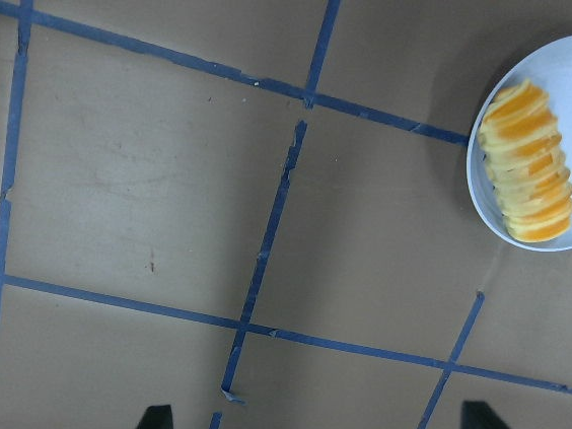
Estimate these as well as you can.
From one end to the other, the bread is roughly 147 millimeters.
